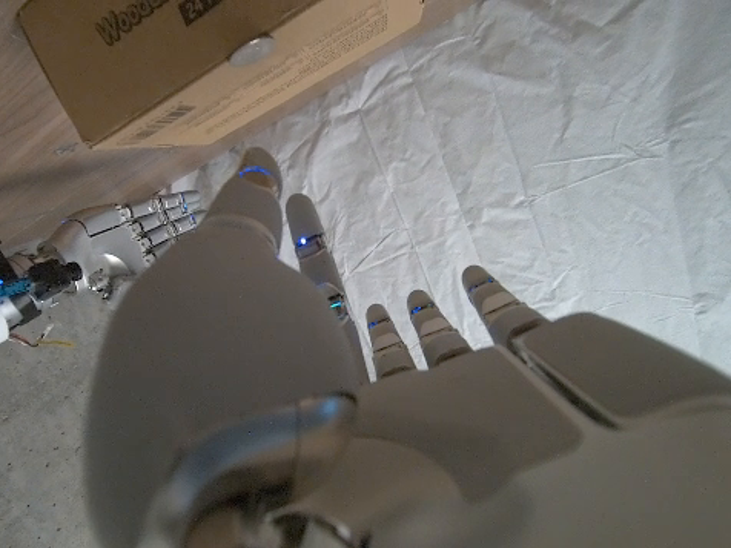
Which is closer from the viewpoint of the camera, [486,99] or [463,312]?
[486,99]

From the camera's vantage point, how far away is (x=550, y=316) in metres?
0.780

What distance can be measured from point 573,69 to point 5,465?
1.194 m

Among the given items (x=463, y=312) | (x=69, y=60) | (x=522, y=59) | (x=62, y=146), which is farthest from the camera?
(x=463, y=312)

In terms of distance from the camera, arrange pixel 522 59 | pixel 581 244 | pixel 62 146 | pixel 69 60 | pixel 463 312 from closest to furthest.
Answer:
pixel 69 60
pixel 62 146
pixel 522 59
pixel 581 244
pixel 463 312

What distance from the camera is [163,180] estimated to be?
0.763m

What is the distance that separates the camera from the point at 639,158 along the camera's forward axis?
642mm

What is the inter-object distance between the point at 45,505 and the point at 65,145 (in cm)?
68.2

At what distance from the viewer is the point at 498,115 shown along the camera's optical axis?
0.667m

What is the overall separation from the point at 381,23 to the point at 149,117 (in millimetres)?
152

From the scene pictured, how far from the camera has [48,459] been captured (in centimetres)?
60.8

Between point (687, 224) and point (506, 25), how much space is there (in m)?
0.444

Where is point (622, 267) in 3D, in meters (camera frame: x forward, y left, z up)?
(0.710, -0.484, 0.008)

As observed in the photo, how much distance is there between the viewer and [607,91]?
62.0cm

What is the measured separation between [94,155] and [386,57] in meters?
0.522

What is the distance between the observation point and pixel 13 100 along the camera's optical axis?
8.70 inches

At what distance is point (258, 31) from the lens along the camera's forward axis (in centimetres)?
15.8

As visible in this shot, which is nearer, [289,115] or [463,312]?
[289,115]

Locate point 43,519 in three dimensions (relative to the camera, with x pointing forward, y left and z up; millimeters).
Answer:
(577, 628, -442)

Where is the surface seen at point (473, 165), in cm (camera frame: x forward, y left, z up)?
(70.3, -20.6, 19.4)

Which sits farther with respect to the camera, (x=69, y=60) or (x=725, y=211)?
(x=725, y=211)

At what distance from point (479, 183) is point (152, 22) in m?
0.644

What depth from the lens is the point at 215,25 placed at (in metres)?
0.158
